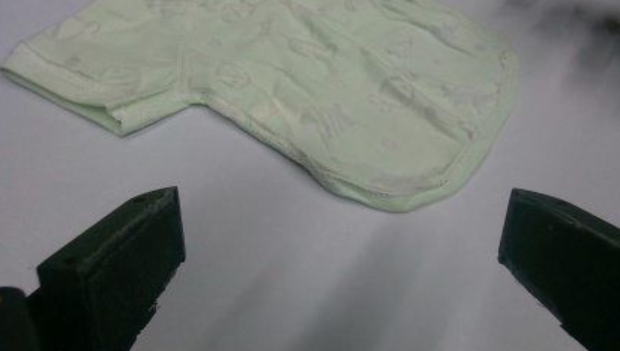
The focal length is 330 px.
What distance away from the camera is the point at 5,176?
0.145 m

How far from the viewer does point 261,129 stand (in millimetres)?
170

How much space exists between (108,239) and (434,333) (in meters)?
0.121

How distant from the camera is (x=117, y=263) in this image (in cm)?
6.1

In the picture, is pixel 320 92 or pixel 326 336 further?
pixel 320 92

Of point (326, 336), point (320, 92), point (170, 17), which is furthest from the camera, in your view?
point (170, 17)

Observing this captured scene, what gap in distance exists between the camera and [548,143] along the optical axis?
19.8cm

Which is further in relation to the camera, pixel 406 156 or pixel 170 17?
pixel 170 17

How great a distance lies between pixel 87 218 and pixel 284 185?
86 millimetres

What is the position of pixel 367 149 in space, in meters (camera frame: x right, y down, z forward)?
(0.031, -0.014, 0.174)

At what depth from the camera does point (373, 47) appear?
0.225 metres

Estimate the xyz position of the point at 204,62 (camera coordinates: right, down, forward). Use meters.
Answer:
(-0.062, -0.067, 0.194)

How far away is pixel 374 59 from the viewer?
8.33 inches

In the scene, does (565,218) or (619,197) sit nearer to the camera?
(565,218)

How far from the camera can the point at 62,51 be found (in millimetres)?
184

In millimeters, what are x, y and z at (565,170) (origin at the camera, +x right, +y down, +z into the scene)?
(148, -3, 187)

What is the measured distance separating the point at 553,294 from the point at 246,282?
0.100m

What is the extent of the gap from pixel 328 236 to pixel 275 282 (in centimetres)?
3.1

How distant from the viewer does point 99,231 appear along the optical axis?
0.064 m

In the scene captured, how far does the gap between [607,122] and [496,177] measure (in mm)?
112

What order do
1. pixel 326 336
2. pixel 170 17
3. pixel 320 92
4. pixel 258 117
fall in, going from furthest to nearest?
pixel 170 17
pixel 320 92
pixel 258 117
pixel 326 336

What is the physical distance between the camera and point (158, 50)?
0.201 meters

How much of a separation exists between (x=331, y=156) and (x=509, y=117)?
0.127 m
